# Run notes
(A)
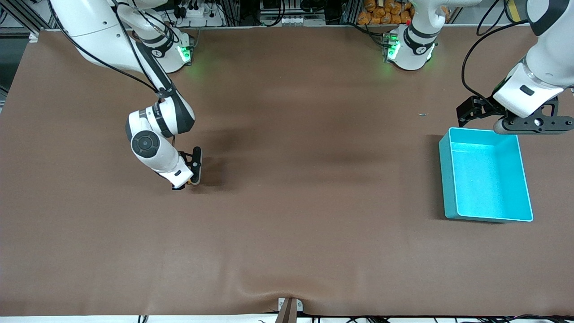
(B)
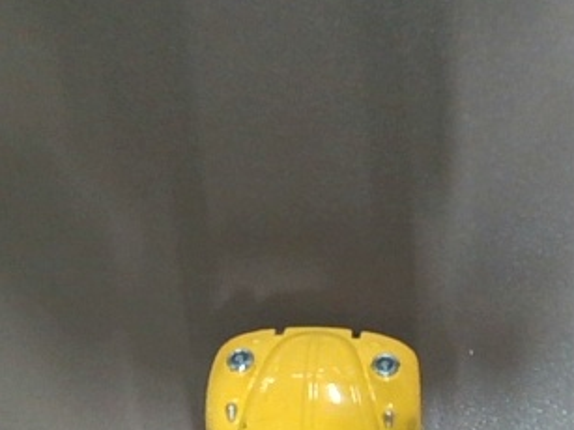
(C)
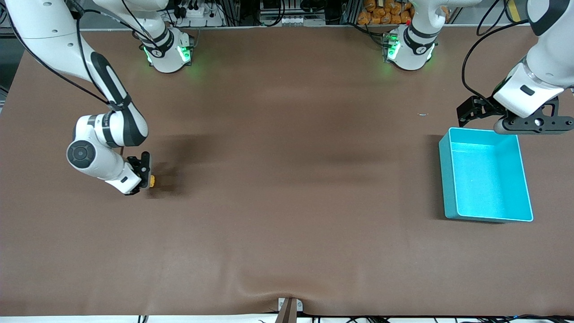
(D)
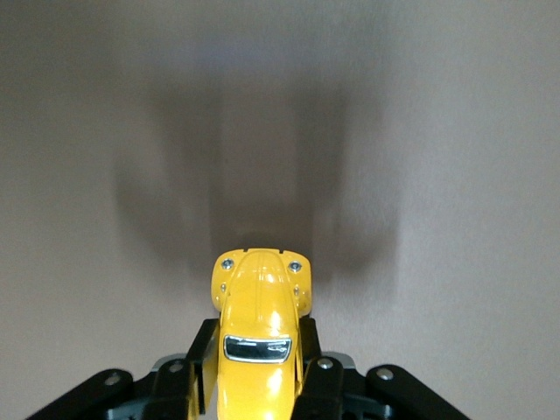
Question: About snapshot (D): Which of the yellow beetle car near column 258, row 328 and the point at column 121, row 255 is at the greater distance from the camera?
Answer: the point at column 121, row 255

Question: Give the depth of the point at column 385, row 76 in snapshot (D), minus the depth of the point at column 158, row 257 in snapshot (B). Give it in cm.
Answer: -2.2 centimeters

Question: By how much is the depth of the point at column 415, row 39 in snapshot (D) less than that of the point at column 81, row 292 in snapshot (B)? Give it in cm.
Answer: 3.0 centimeters

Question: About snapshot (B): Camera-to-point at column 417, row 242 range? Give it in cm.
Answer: 16.0 centimeters

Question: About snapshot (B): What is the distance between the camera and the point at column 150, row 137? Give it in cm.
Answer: 16.5 centimeters

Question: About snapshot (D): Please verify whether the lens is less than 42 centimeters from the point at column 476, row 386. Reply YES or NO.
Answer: YES

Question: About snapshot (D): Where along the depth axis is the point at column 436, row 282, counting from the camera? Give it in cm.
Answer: 16.2 centimeters

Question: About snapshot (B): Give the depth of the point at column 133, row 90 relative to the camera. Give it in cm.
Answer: 16.4 centimeters

